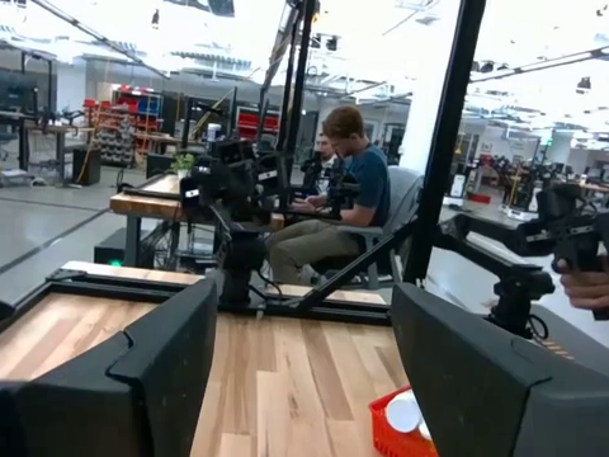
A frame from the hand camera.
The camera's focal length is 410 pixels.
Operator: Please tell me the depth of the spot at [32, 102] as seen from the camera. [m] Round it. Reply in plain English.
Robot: The camera sees the spot at [32, 102] at a depth of 4.96 meters.
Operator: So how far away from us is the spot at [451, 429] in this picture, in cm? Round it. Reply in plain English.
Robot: Relative to the camera, the spot at [451, 429] sits at a depth of 8 centimeters.
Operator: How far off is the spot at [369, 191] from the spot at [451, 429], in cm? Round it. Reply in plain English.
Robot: Taking depth into account, the spot at [451, 429] and the spot at [369, 191] are 230 centimeters apart.
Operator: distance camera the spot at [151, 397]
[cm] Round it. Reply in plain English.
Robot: Looking through the camera, the spot at [151, 397] is about 6 centimeters away.
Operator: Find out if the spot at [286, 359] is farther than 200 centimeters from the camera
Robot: No
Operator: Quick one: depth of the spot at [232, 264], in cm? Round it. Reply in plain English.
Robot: In camera coordinates, the spot at [232, 264] has a depth of 81 centimeters.
